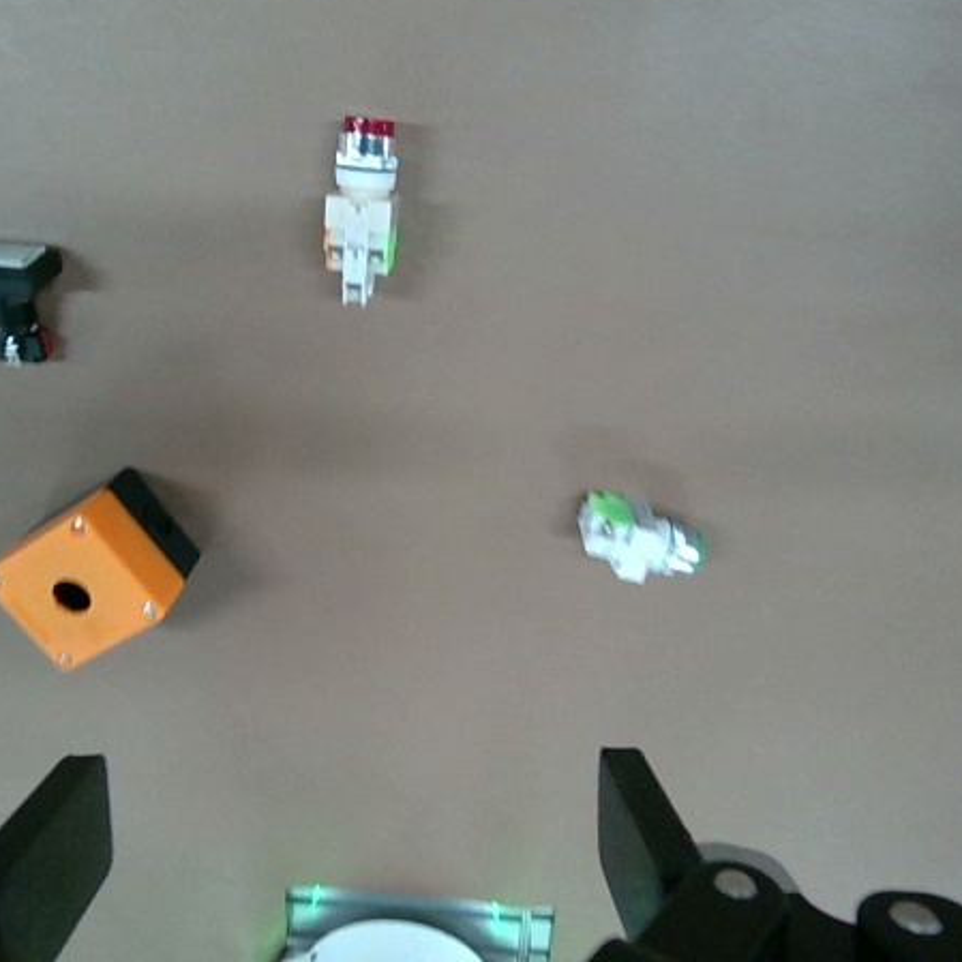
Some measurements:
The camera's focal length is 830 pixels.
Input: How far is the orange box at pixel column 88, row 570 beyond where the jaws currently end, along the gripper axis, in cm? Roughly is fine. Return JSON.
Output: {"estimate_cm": 27}
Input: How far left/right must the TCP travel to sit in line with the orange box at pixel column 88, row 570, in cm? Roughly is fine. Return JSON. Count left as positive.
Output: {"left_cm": 16}
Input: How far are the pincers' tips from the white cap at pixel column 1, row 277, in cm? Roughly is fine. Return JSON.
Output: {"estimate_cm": 34}
